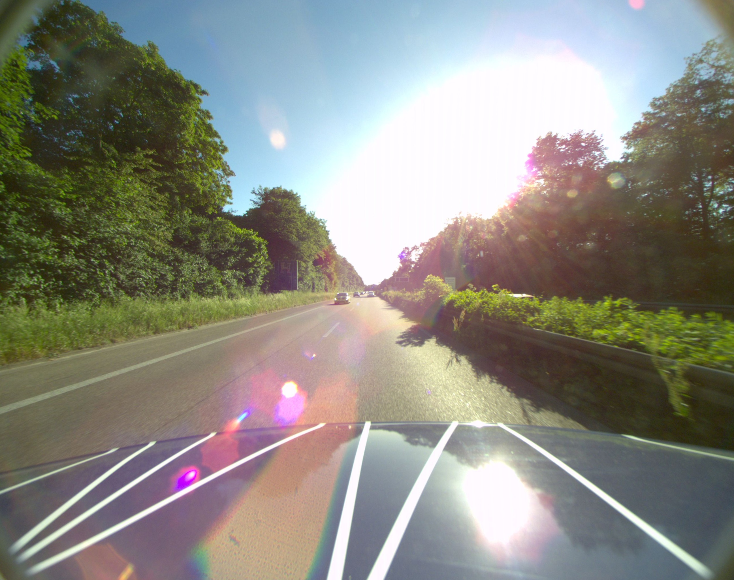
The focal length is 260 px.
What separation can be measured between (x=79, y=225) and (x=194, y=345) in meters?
7.80

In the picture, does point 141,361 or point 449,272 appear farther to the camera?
point 449,272

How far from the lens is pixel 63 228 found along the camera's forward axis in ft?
32.4

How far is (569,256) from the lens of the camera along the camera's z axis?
2734cm

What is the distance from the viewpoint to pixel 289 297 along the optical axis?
3009 cm

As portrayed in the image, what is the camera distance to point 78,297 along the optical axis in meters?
10.5

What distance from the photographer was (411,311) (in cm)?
1792

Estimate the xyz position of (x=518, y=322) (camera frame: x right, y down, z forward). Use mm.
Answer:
(3201, 628, 5482)

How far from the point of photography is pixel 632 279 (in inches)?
767

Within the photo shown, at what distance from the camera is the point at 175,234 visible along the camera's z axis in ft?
54.8

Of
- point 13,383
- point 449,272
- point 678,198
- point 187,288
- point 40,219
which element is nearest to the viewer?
point 13,383

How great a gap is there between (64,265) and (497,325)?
600 inches

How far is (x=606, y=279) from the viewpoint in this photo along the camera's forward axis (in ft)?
75.4

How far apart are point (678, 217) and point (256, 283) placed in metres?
45.6

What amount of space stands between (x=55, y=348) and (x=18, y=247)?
4769 millimetres

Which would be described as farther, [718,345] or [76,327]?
[76,327]

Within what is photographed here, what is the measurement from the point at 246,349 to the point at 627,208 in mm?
31682

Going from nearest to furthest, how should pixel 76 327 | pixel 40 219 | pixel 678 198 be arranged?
pixel 76 327
pixel 40 219
pixel 678 198

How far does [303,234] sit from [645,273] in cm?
3790

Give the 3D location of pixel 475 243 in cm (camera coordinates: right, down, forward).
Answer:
(2111, -987, 5109)

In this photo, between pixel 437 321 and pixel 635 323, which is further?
pixel 437 321

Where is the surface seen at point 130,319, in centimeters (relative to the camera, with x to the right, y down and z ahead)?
(-870, 99, 944)

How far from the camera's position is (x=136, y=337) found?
9161 mm
